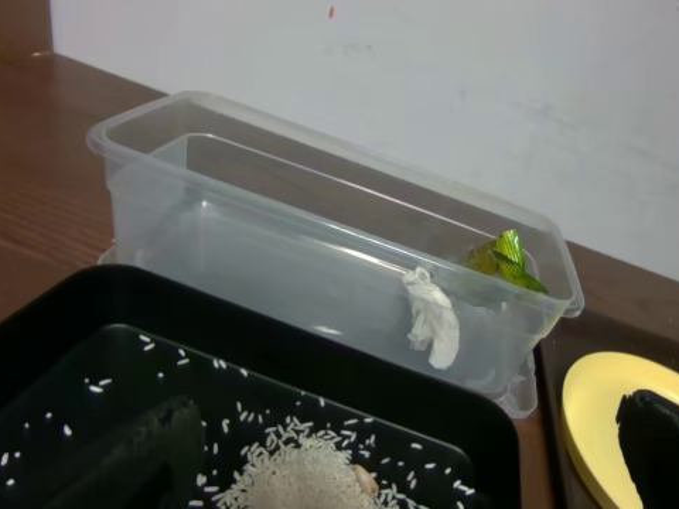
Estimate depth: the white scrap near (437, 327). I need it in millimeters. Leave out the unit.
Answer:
298
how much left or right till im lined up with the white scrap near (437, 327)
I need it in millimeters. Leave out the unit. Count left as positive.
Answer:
-19
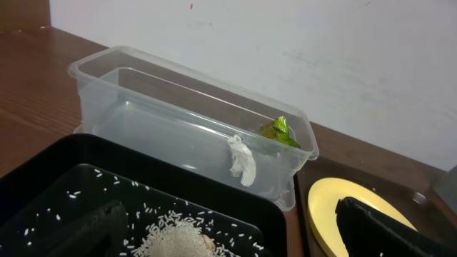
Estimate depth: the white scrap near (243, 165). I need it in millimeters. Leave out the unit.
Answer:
299
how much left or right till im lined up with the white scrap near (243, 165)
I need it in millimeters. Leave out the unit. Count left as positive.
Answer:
-17
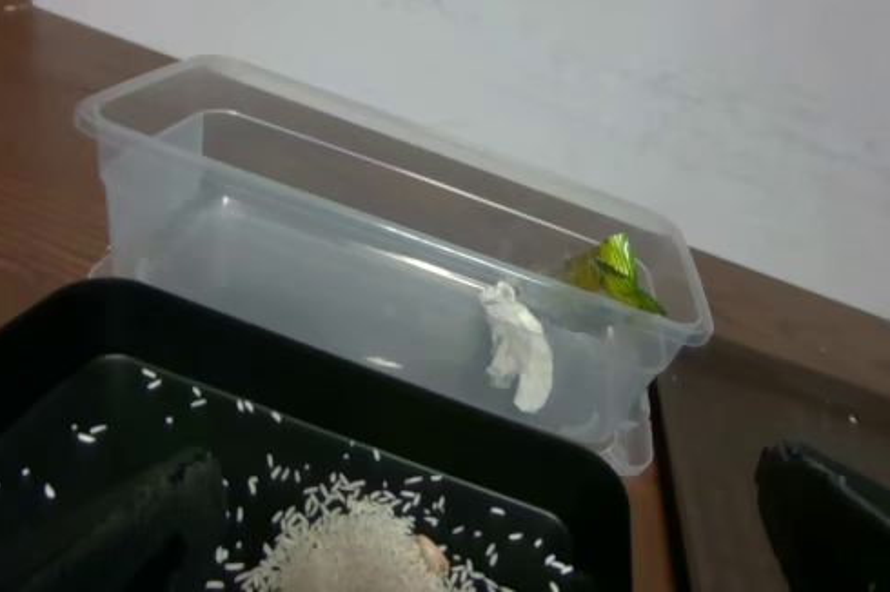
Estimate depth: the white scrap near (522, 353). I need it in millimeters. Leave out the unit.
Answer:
297
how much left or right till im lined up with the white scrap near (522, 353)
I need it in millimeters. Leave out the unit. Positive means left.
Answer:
-17
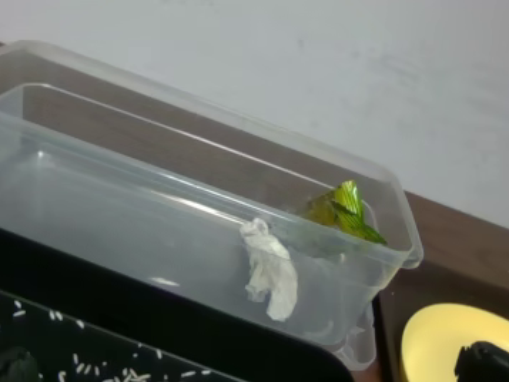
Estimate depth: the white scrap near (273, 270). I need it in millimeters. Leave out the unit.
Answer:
293
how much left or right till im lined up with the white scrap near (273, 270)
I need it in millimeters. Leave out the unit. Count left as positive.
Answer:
-17
